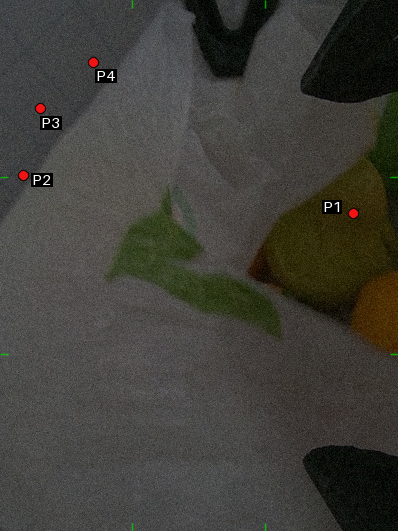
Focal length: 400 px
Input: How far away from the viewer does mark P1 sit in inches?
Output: Roughly 7.5 in from the viewpoint.
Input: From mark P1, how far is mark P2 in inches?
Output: Estimated: 18.4 in.
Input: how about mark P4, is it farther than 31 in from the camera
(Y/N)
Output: N
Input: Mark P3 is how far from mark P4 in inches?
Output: Close to 3.4 in.
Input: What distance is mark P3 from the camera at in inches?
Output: 19.4 in.
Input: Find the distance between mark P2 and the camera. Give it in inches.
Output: The camera is 20.9 in from mark P2.
